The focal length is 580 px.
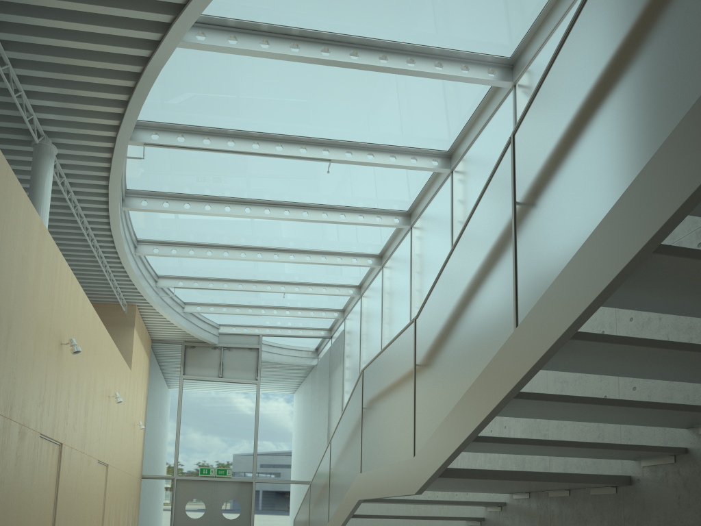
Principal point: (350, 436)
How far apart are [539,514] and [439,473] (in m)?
2.11

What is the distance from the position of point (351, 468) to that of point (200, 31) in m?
4.41

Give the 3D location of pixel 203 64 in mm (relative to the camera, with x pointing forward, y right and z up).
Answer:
(6053, -1528, 3875)

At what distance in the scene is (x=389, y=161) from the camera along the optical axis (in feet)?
25.3

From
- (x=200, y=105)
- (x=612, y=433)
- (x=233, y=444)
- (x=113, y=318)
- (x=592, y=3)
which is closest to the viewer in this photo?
(x=592, y=3)

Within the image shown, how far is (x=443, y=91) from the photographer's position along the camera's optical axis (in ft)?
21.7

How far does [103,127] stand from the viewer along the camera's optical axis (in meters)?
6.31

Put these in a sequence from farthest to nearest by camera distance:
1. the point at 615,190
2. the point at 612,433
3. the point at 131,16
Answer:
the point at 131,16, the point at 612,433, the point at 615,190

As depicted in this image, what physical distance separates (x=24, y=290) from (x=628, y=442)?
5.36m

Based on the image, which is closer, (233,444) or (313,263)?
(313,263)

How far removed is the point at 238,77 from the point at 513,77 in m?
2.96

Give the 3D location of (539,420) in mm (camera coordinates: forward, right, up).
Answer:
(5335, 1736, 156)

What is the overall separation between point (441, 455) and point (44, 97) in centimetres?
551

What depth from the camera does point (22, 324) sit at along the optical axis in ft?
17.8

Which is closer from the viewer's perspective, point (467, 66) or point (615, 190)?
point (615, 190)

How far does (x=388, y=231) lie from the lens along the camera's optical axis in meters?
10.2

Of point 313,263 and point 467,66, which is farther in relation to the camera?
point 313,263

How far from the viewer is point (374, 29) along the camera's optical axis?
5.69 meters

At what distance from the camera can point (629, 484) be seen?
13.5 ft

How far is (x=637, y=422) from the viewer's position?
3475mm

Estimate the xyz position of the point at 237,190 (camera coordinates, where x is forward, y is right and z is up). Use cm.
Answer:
(859, -166, 365)

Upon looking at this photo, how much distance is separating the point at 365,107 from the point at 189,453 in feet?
33.2

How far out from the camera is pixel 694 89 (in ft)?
5.62
